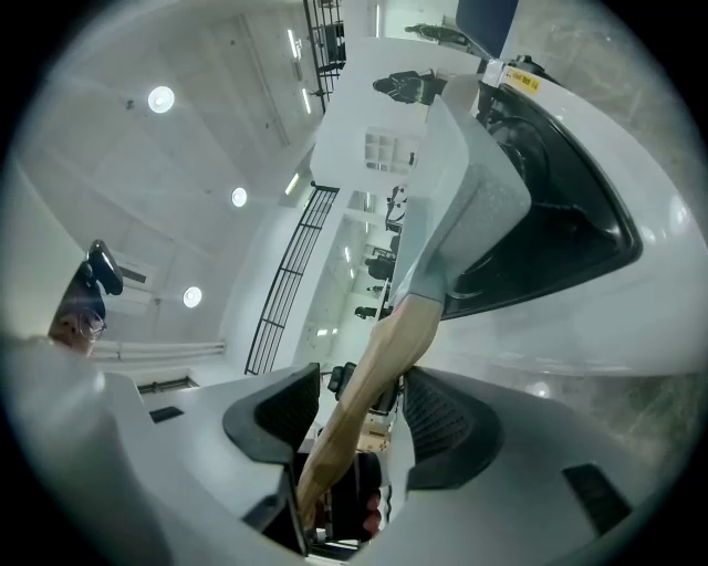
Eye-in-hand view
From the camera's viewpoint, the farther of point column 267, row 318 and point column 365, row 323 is point column 365, row 323.
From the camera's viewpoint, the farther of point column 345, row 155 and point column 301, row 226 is point column 301, row 226.
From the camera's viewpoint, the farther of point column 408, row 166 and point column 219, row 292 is point column 219, row 292.
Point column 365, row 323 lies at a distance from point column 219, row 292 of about nineteen feet.
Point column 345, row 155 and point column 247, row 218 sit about twelve feet from each other.
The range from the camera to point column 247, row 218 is sixteen feet.
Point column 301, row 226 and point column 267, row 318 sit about ten feet from each other.
